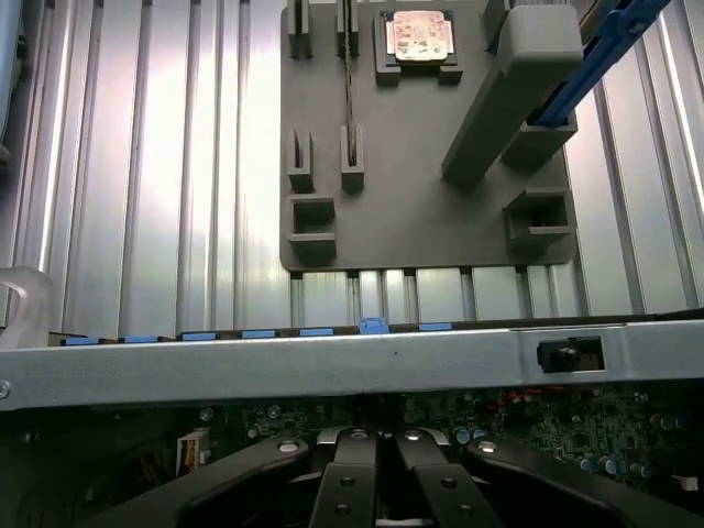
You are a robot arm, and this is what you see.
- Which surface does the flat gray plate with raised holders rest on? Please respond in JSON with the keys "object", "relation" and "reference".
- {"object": "flat gray plate with raised holders", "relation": "on", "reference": "ribbed metal surface"}
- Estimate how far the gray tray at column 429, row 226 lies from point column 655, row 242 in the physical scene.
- 6.5in.
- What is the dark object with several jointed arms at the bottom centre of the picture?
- A robotic gripper
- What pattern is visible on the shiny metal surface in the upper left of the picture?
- Parallel ridges
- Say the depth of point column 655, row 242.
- 12.4in.
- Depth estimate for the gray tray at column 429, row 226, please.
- 12.3in.
